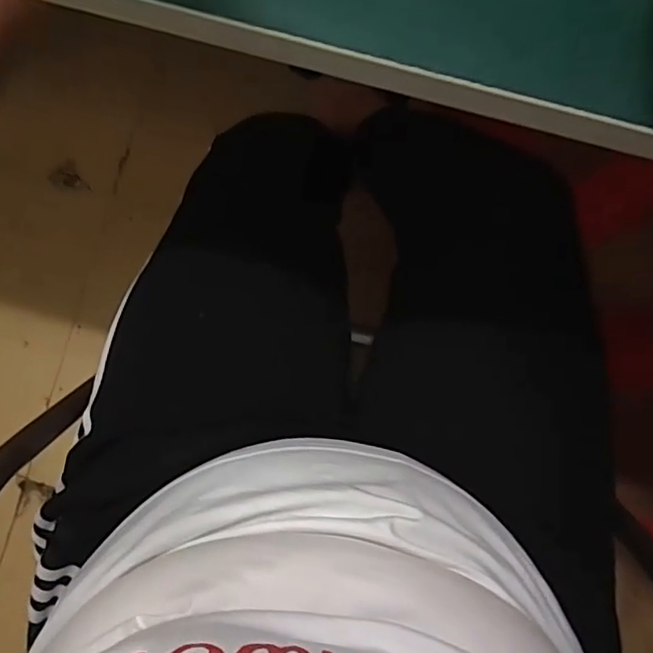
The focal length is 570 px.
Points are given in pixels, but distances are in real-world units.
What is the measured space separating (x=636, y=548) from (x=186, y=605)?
39.5 cm

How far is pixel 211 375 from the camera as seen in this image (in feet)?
1.510

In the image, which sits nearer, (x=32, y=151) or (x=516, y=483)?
(x=516, y=483)

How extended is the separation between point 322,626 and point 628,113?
25.9 centimetres

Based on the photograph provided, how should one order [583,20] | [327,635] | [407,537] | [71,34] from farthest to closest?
[71,34] > [407,537] > [327,635] > [583,20]

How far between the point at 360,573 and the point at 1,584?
0.837 feet

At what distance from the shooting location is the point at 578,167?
517mm

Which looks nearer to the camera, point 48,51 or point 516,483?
point 516,483

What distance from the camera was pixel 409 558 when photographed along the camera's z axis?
12.74 inches

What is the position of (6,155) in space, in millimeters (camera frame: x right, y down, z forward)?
(-556, -296, 947)

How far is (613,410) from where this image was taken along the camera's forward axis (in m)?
0.505

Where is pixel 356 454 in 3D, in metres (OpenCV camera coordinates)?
(0.020, 0.091, 0.402)

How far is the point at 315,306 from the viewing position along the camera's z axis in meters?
0.503

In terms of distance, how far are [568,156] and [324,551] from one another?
39.8cm

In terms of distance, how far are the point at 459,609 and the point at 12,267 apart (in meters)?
0.940

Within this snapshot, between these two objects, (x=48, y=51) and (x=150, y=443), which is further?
(x=48, y=51)

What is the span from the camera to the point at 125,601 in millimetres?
310

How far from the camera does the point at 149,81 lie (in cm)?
93.6

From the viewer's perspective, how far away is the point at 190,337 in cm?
45.5

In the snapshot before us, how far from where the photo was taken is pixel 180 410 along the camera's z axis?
1.464ft

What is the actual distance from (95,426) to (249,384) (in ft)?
0.425

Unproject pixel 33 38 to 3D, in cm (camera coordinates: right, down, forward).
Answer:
(-49.8, -48.7, 93.5)

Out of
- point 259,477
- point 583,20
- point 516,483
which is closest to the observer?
point 583,20
